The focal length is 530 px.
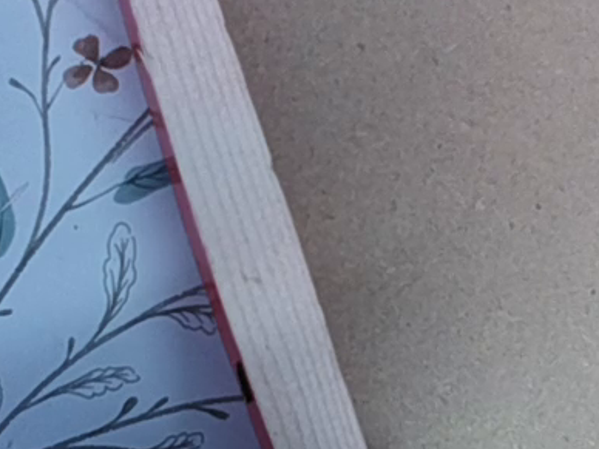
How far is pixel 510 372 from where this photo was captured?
11.9 cm

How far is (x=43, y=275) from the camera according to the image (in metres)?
0.093

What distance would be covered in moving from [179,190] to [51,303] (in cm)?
3.3

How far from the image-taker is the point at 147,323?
9.8cm

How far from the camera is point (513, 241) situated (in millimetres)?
122

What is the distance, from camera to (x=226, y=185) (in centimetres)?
9.9

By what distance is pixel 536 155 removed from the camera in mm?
127

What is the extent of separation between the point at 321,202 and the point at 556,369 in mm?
77

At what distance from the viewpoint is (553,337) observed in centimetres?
12.4

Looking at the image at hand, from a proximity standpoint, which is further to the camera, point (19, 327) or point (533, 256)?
point (533, 256)

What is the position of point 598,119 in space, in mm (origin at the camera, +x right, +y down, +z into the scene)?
(88, -32, 136)

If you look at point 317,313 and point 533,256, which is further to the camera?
point 533,256

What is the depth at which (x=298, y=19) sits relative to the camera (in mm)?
115

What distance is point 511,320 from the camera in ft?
0.396

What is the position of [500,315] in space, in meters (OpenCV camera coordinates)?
(0.049, 0.022, 0.120)

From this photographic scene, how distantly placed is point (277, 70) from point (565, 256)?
0.086 metres

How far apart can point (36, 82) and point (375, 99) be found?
7.4 cm

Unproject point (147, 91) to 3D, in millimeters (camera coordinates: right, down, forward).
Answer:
(-31, -27, 102)

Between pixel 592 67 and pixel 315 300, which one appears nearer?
pixel 315 300

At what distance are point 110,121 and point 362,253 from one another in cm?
5.9
